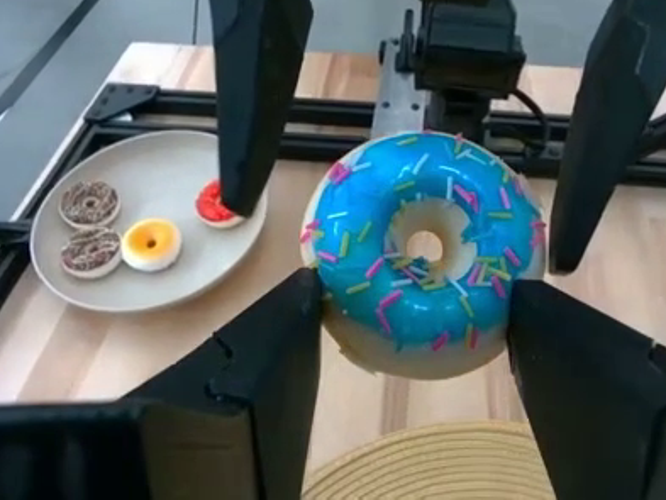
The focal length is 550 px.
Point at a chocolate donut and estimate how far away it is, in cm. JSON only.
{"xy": [88, 200], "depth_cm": 48.5}
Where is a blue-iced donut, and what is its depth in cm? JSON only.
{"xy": [417, 312], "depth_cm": 9.8}
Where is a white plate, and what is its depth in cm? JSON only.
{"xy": [156, 166], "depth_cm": 52.4}
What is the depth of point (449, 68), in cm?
43.7
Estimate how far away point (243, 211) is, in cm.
12.5
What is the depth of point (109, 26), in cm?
228.0
